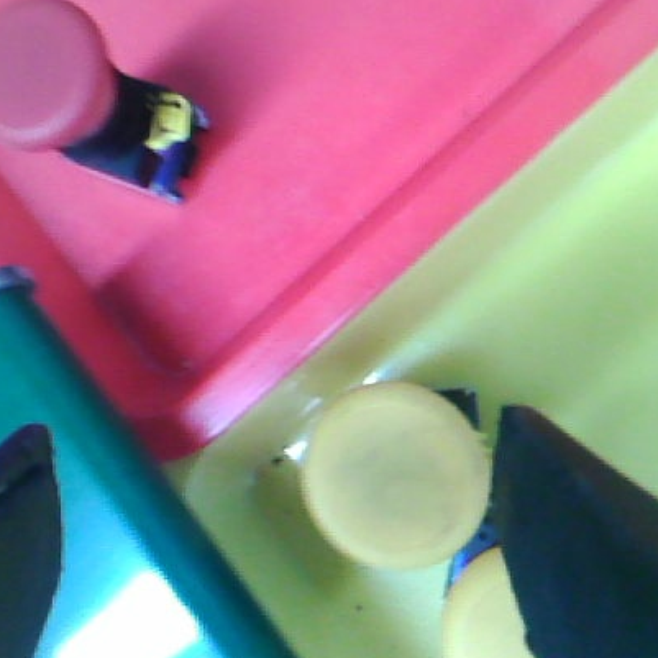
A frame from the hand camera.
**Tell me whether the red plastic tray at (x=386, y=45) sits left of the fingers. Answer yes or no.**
no

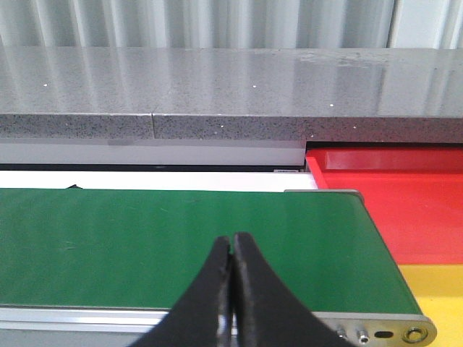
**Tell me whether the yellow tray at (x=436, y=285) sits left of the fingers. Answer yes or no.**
no

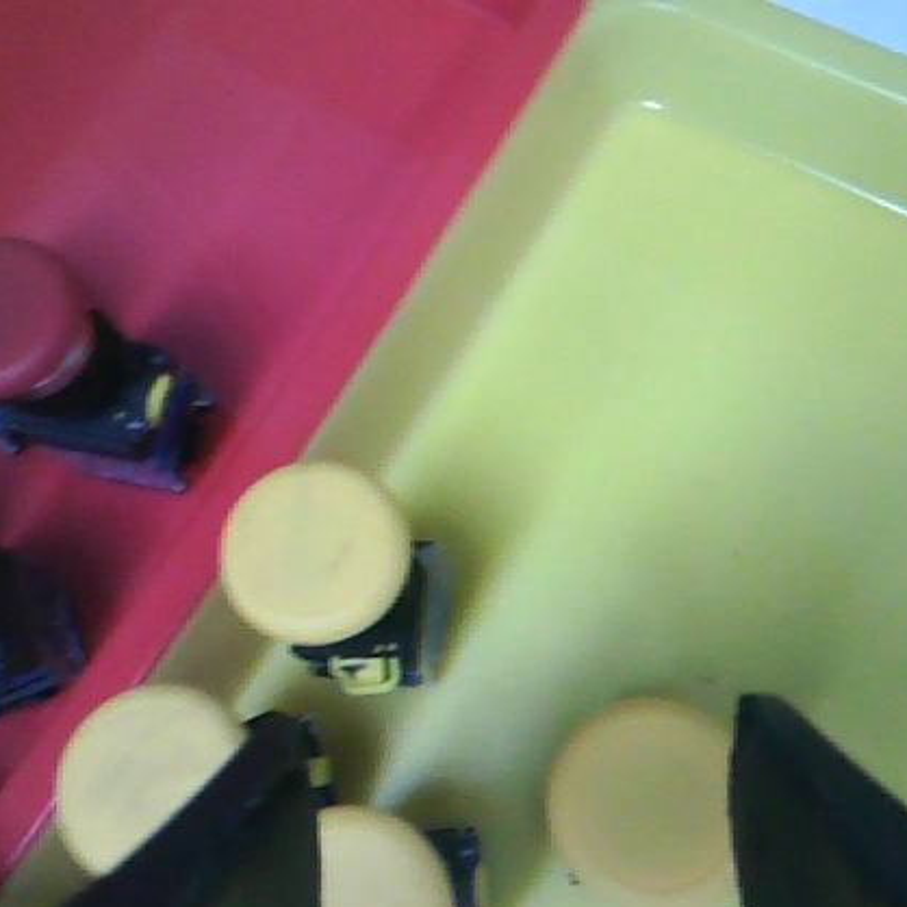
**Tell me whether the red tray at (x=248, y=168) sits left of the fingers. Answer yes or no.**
yes

